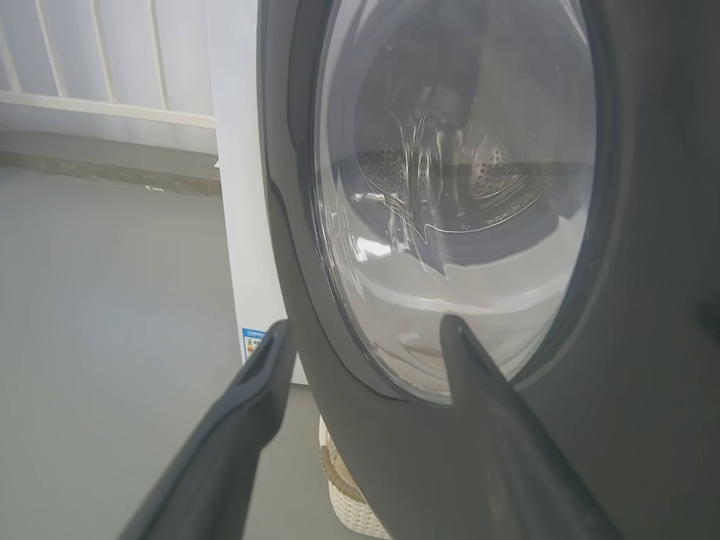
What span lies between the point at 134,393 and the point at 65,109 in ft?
3.380

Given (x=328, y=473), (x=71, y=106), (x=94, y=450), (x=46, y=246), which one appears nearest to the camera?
(x=328, y=473)

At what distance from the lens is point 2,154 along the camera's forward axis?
46.07 inches

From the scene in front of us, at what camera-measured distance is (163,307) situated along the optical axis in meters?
0.792

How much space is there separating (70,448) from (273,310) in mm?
341

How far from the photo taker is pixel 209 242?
1.022 meters

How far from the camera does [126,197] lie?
1.201 m

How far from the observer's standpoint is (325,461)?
1.421 ft

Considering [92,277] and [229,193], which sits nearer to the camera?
[229,193]

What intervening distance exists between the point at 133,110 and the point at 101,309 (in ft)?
2.244

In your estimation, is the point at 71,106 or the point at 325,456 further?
the point at 71,106

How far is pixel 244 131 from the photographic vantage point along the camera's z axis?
1.395 ft

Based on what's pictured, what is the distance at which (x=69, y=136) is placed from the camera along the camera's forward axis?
4.139ft

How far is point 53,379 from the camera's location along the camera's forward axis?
62.4cm

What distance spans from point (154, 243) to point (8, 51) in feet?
2.533

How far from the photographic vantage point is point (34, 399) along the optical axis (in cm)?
59.2

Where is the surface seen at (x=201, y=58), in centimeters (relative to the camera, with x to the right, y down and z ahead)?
(-43.6, -58.4, 102.2)

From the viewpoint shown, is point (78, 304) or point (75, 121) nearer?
point (78, 304)

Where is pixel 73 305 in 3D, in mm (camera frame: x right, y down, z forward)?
(-579, 72, 772)

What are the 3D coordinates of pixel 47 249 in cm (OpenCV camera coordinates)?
(-76.2, -5.0, 92.5)

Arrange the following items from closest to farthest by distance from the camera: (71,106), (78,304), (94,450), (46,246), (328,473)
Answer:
(328,473) → (94,450) → (78,304) → (46,246) → (71,106)

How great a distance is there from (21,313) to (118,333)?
0.694 ft

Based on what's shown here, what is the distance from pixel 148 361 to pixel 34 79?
105.4 centimetres
